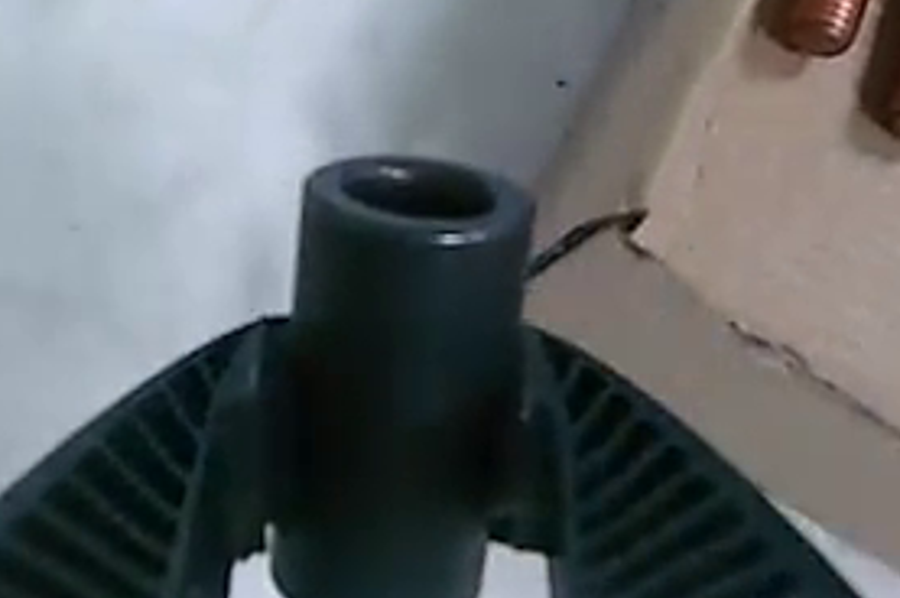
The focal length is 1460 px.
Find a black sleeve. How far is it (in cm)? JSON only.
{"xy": [385, 476], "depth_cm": 12.3}
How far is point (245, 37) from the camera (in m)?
0.195
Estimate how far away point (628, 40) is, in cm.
19.6
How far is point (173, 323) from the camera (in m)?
0.181
